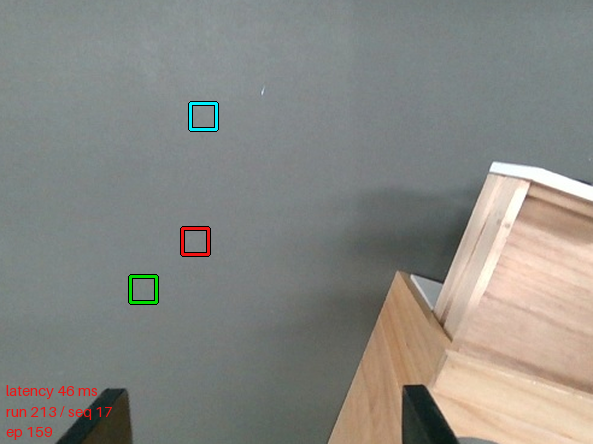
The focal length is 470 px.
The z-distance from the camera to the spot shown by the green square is 21.6 inches.
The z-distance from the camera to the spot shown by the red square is 21.1 inches.
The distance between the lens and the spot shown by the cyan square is 20.0 inches.
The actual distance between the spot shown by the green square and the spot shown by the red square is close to 3.5 inches.
